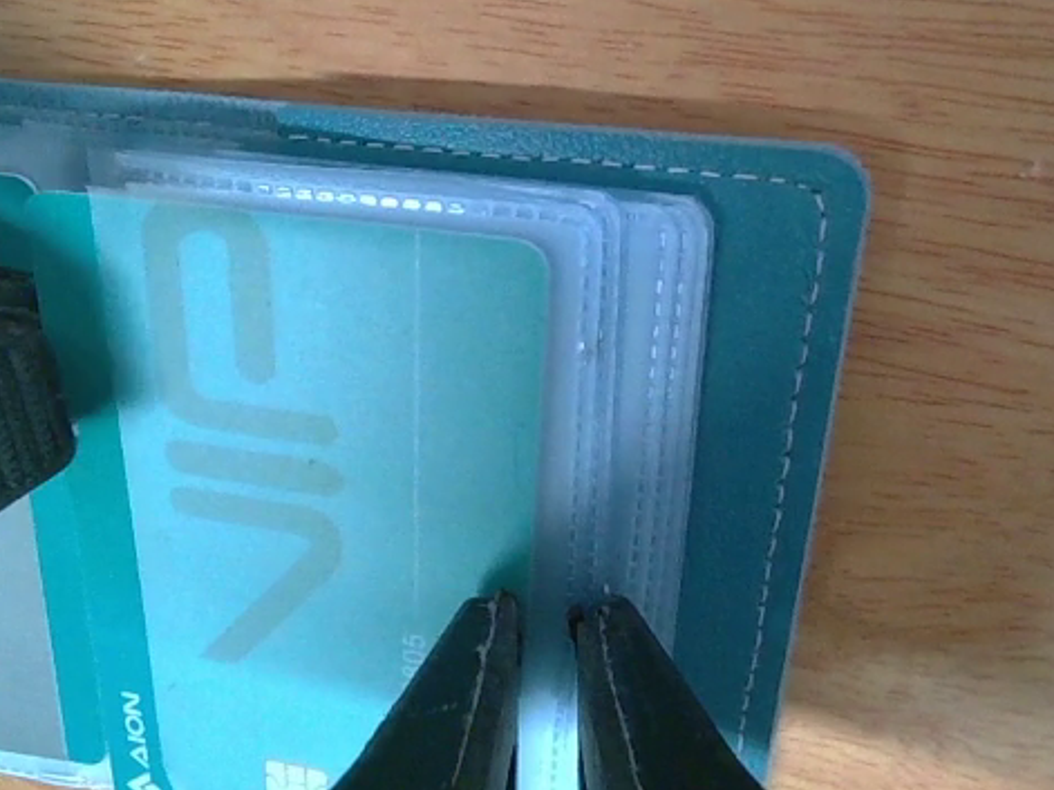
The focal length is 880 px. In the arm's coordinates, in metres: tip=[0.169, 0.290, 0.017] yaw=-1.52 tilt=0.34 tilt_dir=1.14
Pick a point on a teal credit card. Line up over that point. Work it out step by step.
Teal credit card: pixel (307, 395)
Going straight down, the gripper lands at: (547, 643)
Gap right in the image: about -0.024 m
Gap up in the image: about 0.027 m
Image right, in the arm's axes = (cos(yaw), sin(yaw)) = (cos(-1.52), sin(-1.52)) = (0.051, -0.999)
Image up, in the arm's axes = (-sin(yaw), cos(yaw)) = (0.999, 0.051)
Move = gap right * image right + gap up * image up = -0.024 * (0.051, -0.999) + 0.027 * (0.999, 0.051) = (0.026, 0.025) m
Target = tip + move = (0.169, 0.290) + (0.026, 0.025) = (0.195, 0.315) m
Distance to move = sqrt(0.026^2 + 0.025^2) = 0.036 m
Lined up before moving (within 0.02 m)? 0.036 >= 0.02, so no
